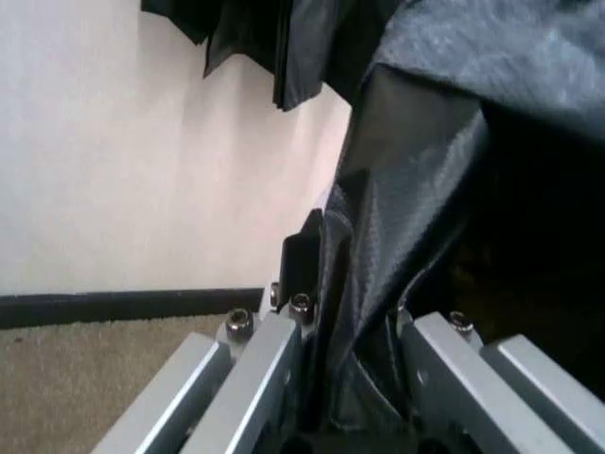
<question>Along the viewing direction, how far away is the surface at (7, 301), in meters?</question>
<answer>0.432</answer>
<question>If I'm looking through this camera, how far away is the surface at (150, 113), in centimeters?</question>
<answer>38.3</answer>
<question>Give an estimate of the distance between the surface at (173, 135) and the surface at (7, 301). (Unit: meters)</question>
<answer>0.304</answer>
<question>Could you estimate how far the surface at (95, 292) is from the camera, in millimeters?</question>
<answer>494</answer>
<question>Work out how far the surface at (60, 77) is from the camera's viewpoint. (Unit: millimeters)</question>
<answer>324</answer>
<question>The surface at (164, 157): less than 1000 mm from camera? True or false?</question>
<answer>True.</answer>
